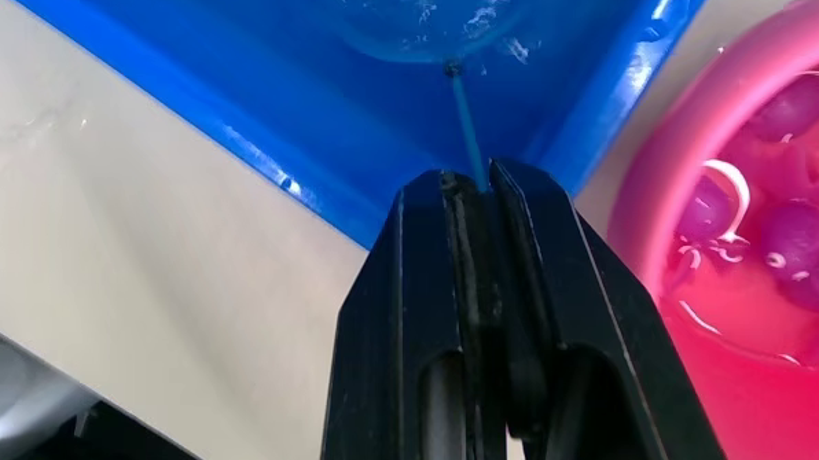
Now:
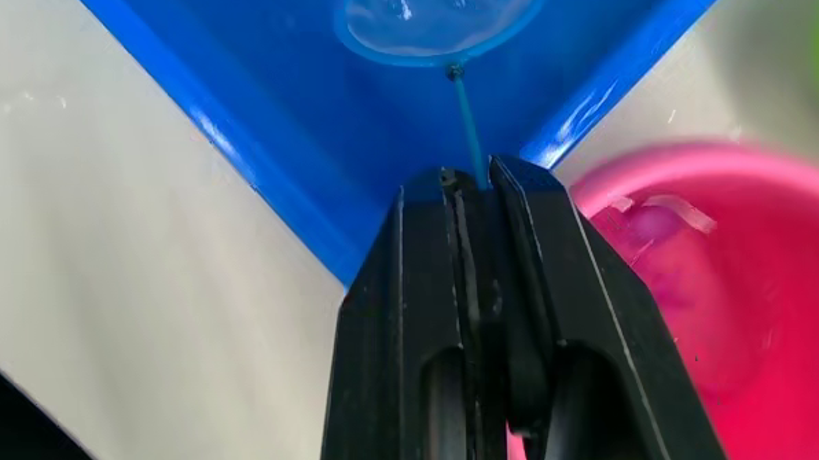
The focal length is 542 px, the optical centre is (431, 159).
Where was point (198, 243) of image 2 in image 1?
[301, 228]
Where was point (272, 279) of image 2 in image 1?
hidden
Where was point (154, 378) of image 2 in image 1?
[300, 371]
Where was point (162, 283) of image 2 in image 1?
[278, 277]
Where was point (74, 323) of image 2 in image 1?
[206, 336]
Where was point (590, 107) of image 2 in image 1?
moved
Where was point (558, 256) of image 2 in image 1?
on the gripper
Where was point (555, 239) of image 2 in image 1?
on the gripper
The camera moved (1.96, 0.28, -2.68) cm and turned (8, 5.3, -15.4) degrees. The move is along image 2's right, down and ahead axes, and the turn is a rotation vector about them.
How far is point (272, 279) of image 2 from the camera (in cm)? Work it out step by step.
Same point in image 1: hidden, so can't triangulate
Depth by eye: about 22.2 cm
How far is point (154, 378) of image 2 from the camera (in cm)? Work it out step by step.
Same point in image 1: (300, 371)
Lens distortion: small
With the camera's turn undone = (300, 371) rotated by (-8, -5.3, 15.4) degrees = (167, 417)
Shift in y = 417 - 378 = 39 px
Pixels from centre = 417 - 159 = 258 px
Depth = (focal length * move down - pixels from centre * move ahead) / shift = (542 * 0.28 - 258 * (-2.68)) / 39 = (151.76 - (-691.44)) / 39 = 843.2 / 39 = 21.6 cm
